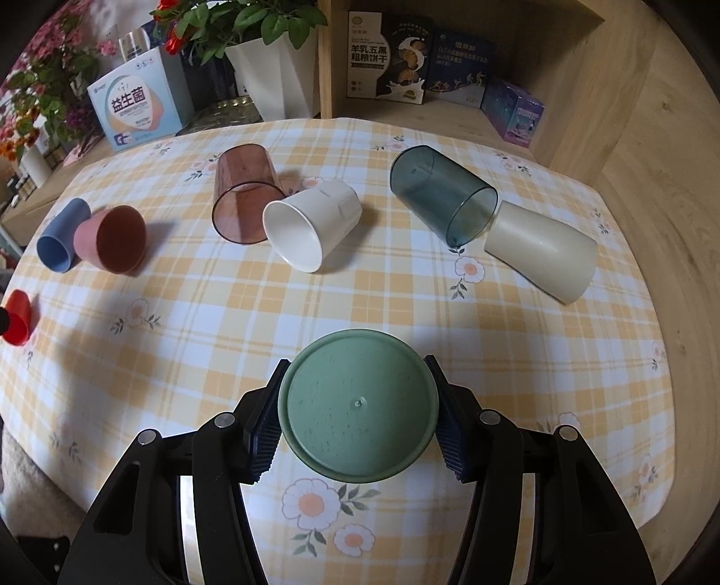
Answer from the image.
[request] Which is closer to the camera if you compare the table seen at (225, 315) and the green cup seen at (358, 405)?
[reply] the green cup
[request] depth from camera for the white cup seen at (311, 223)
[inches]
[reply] around 7.3 inches
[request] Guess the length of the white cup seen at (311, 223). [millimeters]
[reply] around 82 millimeters
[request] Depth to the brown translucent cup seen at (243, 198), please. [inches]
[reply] around 8.0 inches
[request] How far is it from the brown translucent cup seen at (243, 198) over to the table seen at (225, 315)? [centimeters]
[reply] around 9.7 centimeters
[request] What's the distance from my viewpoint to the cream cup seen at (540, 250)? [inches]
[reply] around 7.9 inches
